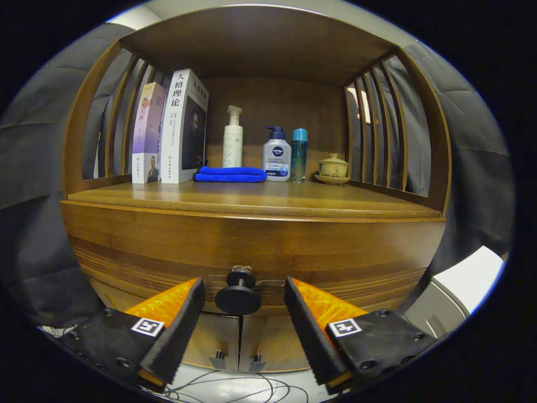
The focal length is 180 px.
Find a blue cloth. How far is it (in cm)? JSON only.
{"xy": [230, 174], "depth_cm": 34.0}
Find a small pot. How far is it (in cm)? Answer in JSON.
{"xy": [333, 166], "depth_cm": 38.4}
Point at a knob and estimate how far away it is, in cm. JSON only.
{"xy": [238, 300], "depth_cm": 11.9}
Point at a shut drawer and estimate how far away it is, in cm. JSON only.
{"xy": [251, 249], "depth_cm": 16.0}
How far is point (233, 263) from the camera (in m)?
0.164
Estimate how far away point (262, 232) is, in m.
0.156
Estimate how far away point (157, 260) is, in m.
0.168
